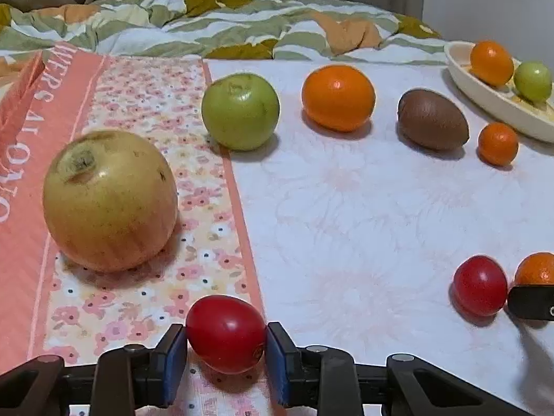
1. I'm wondering how far the kiwi at x=432, y=119 is from the small red tomato at x=225, y=335. Tell me briefly.
Best guess: 231 mm.
2. Do you know how wide the green apple at x=240, y=110 is? Tell me briefly.
Maybe 51 mm.
3. Give the depth of the small mandarin relative to the camera. Tell me briefly.
About 257 mm from the camera.
4. Which object lies further away from the lens, the yellow apple at x=110, y=200 or the small red tomato? Tell me briefly.
Farther: the yellow apple
5. Range to the kiwi? Tell me briefly.
Somewhere near 255 mm.
